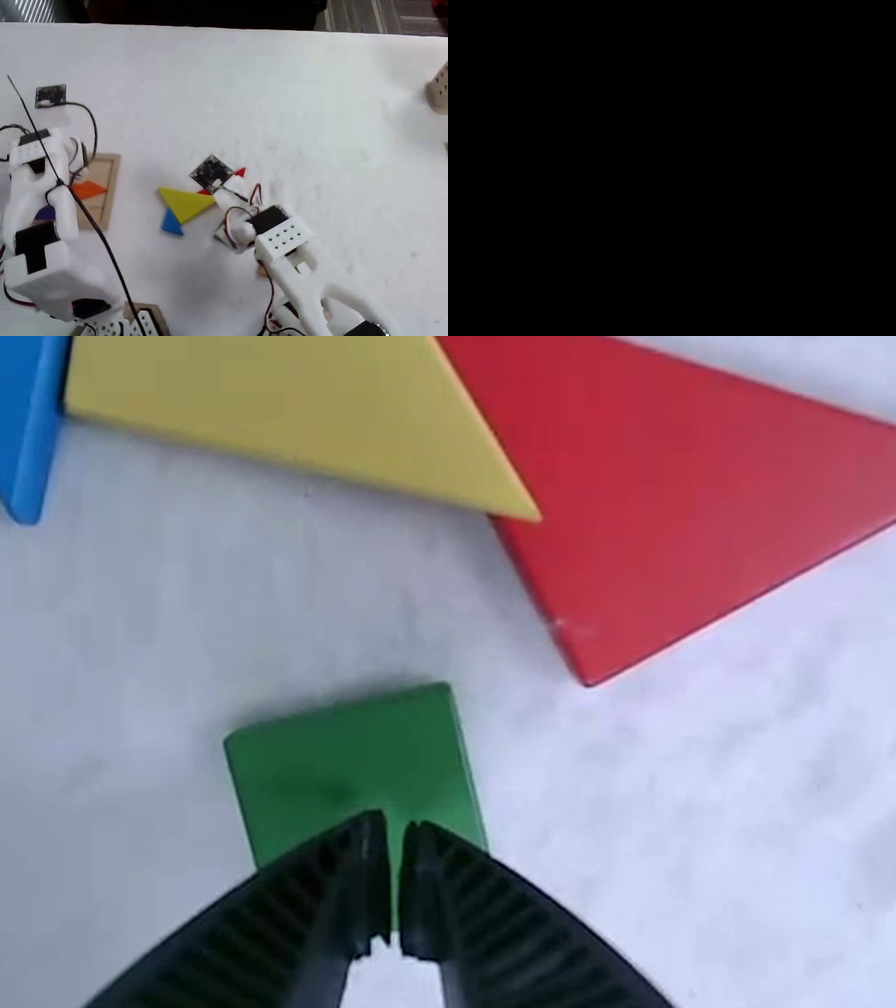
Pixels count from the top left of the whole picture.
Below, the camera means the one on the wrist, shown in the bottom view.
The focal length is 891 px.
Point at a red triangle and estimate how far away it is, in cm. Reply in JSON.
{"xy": [689, 480], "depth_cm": 12.8}
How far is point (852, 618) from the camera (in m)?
0.140
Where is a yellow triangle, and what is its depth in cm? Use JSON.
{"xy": [274, 362], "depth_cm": 12.2}
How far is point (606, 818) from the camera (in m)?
0.142
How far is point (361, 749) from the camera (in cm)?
13.5
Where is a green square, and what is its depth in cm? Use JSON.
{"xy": [353, 757], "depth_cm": 13.5}
